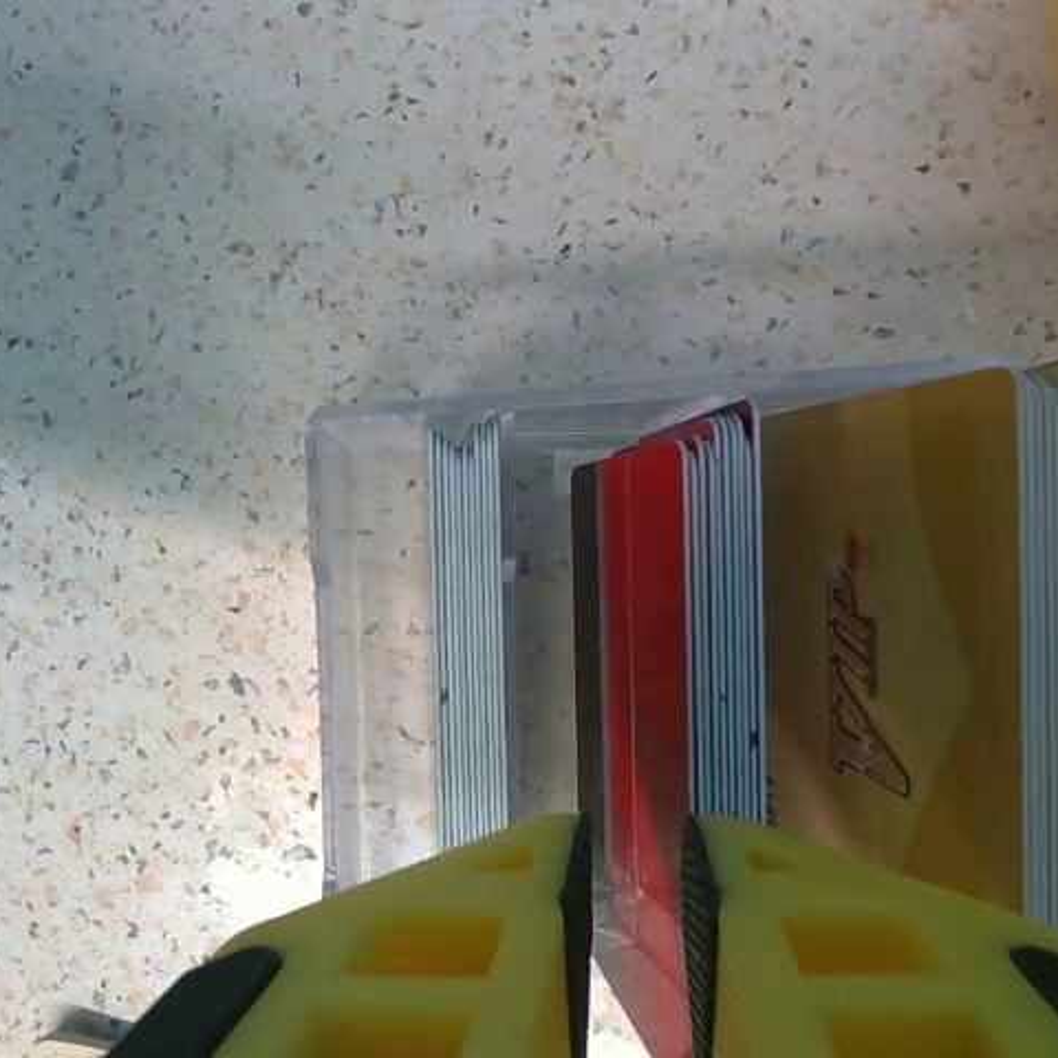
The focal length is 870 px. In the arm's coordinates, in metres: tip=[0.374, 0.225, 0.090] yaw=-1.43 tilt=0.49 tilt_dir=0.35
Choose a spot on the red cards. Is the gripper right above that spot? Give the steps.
Red cards: pixel (644, 598)
Going straight down, the gripper lands at: (653, 805)
Offset right in the picture: about -0.001 m
Offset up in the picture: about 0.026 m
Picture right, in the arm's axes = (cos(yaw), sin(yaw)) = (cos(-1.43), sin(-1.43)) = (0.140, -0.990)
Picture up, in the arm's axes = (-sin(yaw), cos(yaw)) = (0.990, 0.140)
Move = offset right * picture right + offset up * picture up = -0.001 * (0.140, -0.990) + 0.026 * (0.990, 0.140) = (0.026, 0.005) m
Goal = tip + move = (0.374, 0.225) + (0.026, 0.005) = (0.400, 0.230) m
Distance to move = sqrt(0.026^2 + 0.005^2) = 0.026 m
Lined up (within 0.02 m)? 0.026 >= 0.02, so no
